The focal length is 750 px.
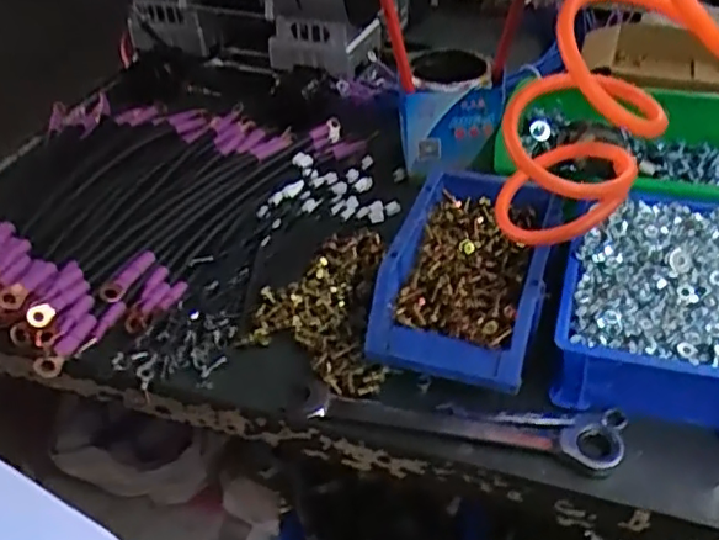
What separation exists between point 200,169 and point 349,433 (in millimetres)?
356

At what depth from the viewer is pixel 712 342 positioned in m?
0.479

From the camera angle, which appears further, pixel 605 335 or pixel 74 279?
pixel 74 279

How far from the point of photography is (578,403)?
0.522m

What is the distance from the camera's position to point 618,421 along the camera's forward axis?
511mm

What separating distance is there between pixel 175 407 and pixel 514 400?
24.4 cm

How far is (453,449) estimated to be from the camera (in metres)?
0.504

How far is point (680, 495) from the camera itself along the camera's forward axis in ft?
1.550

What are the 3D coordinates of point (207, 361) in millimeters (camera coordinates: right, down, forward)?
(-115, 69, 576)

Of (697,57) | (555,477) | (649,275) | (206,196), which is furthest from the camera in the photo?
(697,57)

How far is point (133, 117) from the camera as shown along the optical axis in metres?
0.852

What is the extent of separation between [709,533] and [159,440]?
56.0 cm

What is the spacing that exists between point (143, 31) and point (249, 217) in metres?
0.293

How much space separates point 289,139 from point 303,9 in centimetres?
13.4

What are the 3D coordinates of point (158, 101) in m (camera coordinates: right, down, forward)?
(-0.219, -0.183, 0.830)

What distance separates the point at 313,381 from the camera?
1.831 feet

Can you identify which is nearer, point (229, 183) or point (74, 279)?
point (74, 279)

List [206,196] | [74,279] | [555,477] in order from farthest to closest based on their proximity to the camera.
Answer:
1. [206,196]
2. [74,279]
3. [555,477]

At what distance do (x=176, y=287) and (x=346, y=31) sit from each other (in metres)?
0.342

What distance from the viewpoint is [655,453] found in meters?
0.495

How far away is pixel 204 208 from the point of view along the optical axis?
0.711 m

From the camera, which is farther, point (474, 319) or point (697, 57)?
point (697, 57)

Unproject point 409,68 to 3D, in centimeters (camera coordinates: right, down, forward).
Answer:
(4.6, -18.7, 69.8)
